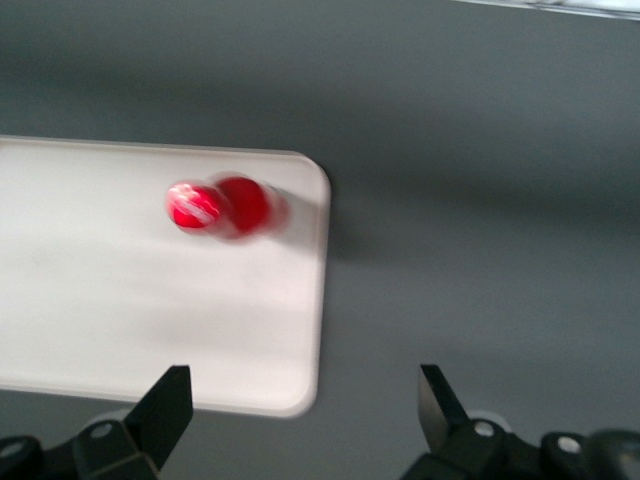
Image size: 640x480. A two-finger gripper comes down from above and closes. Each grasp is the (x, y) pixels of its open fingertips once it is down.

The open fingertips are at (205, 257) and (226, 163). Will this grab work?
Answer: Yes

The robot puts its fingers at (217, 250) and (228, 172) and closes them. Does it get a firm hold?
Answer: Yes

